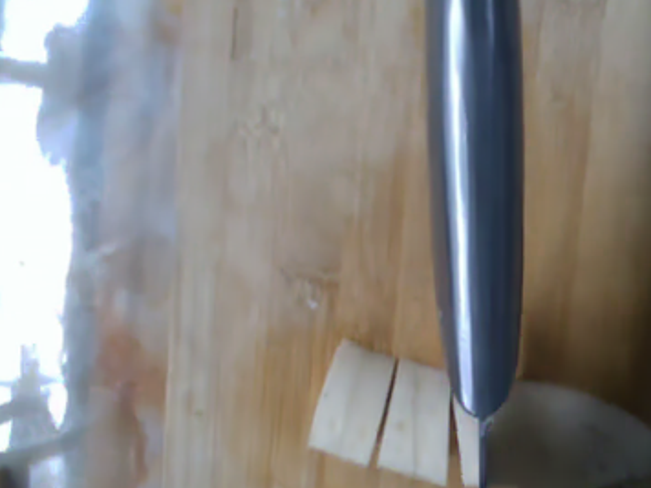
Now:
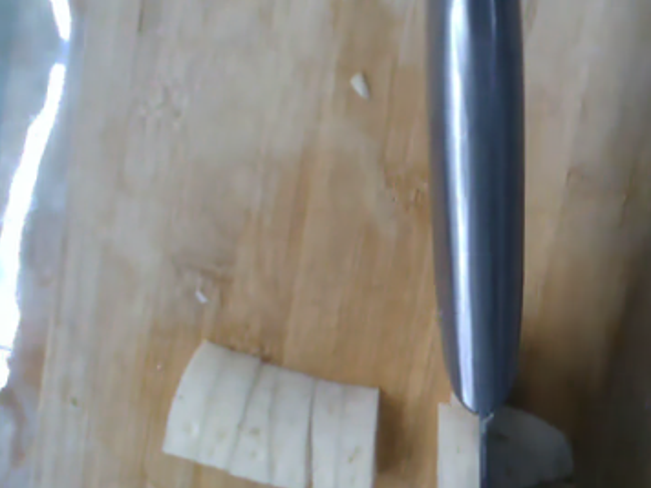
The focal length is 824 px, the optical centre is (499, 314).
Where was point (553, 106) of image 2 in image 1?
[631, 89]
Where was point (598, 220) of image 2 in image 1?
out of view
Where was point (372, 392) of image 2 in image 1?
hidden
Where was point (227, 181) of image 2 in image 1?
[327, 191]
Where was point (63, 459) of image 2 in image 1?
[191, 470]
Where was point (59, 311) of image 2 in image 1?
[178, 329]
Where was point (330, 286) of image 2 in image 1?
[431, 281]
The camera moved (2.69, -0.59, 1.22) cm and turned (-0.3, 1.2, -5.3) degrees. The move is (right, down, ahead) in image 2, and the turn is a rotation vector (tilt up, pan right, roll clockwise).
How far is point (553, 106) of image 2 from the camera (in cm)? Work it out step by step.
Same point in image 1: (631, 89)
Lens distortion: small
Corrected for the turn = (631, 89) rotated by (0.3, -1.2, 5.3) degrees = (634, 97)
Shift in x = 634 - 553 = 81 px
Pixels from centre = 634 - 499 = 135 px
Depth = (focal length * move right - pixels from centre * move ahead) / shift = (824 * 2.69 - 135 * 1.22) / 81 = (2216.56 - 164.7) / 81 = 2051.86 / 81 = 25.3 cm
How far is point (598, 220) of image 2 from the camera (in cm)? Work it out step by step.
Same point in image 1: out of view, so can't triangulate
Depth: about 26.2 cm
